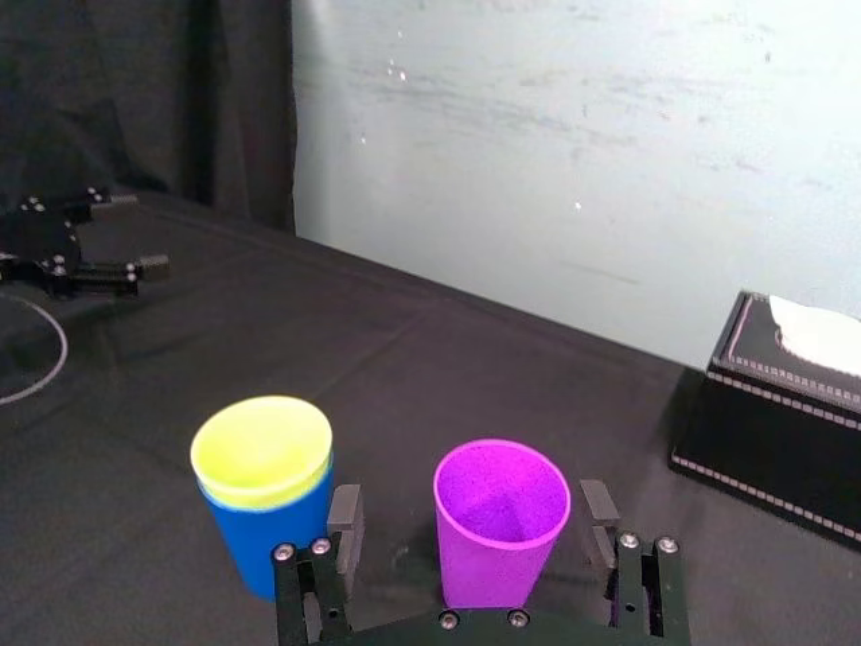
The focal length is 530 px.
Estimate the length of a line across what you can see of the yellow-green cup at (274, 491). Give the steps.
Actual span ≈ 5.7 cm
Opposite edges: (215, 520), (333, 464)
Span in the image = √((333 − 215)² + (520 − 464)²) = 131 px
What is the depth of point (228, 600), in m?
0.28
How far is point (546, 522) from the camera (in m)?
0.26
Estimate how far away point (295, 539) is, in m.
0.25
